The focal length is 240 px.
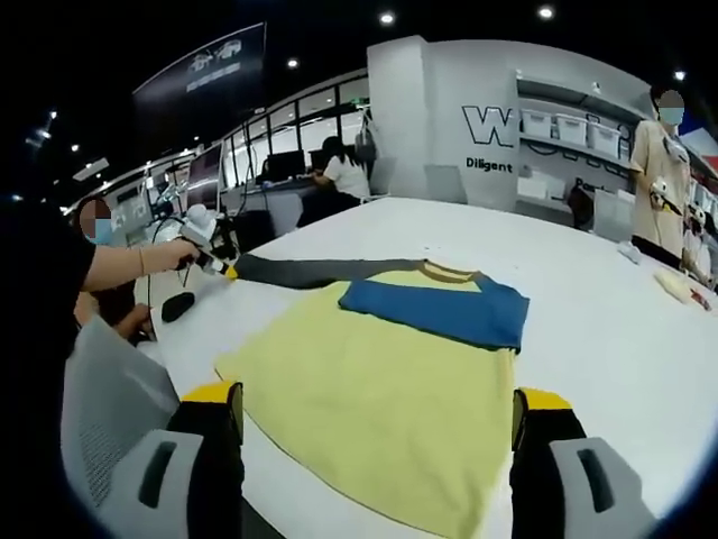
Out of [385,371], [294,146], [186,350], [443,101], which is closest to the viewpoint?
[385,371]

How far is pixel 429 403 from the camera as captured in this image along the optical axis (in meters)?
0.223

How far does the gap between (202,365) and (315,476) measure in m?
0.240

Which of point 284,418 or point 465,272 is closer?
point 284,418

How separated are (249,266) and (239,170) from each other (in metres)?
5.984

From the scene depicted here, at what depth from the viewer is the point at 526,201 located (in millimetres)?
1615

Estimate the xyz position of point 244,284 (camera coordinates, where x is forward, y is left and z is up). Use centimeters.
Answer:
(48.0, 29.1, -0.7)

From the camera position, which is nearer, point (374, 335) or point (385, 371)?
point (385, 371)

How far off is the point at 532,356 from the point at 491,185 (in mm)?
2533

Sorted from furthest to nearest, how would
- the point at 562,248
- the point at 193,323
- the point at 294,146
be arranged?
the point at 294,146, the point at 562,248, the point at 193,323

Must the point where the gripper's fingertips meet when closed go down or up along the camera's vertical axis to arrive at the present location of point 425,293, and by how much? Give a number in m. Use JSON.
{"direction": "up", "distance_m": 0.035}

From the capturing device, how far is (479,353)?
277 millimetres

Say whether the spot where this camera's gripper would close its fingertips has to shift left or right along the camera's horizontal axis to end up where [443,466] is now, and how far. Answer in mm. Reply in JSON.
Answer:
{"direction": "right", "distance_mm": 53}

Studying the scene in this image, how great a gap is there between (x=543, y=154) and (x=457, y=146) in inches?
38.84

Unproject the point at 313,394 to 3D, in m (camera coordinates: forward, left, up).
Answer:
(0.242, 0.067, -0.128)

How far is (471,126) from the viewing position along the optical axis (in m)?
2.018

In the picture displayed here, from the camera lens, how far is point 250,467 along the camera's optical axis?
15.7 centimetres

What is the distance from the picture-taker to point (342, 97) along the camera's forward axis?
2.957 metres

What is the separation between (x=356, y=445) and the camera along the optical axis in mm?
188

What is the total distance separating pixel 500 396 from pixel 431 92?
286.5 cm

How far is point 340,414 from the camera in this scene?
0.219 meters

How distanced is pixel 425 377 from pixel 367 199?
193.3 cm

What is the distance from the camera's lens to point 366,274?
471mm

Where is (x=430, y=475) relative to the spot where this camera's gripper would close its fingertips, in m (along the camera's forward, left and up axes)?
(0.026, -0.040, -0.117)

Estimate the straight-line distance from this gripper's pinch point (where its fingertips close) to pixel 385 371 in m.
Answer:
0.149

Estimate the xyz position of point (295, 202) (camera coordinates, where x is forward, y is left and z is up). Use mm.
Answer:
(2106, 740, 760)

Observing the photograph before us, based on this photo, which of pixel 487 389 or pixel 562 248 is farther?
pixel 562 248
